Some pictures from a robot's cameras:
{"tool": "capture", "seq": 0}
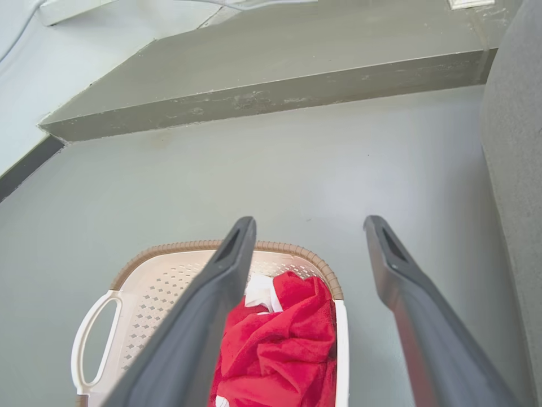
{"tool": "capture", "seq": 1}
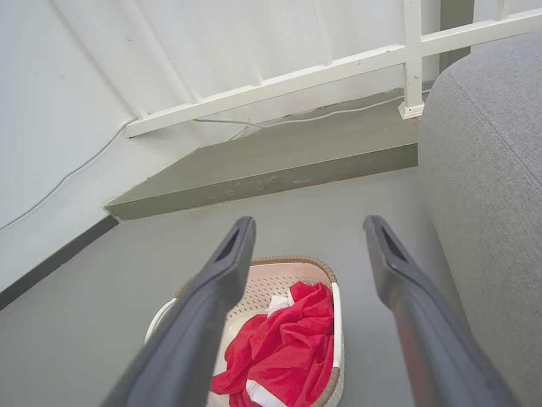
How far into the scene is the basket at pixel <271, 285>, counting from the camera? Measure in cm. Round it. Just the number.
51
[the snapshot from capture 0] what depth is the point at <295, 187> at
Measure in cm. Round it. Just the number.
49
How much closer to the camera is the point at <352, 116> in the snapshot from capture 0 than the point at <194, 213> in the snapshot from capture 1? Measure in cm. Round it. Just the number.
38
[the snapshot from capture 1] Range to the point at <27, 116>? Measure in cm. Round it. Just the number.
77
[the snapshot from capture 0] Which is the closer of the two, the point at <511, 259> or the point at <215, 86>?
point at <511, 259>
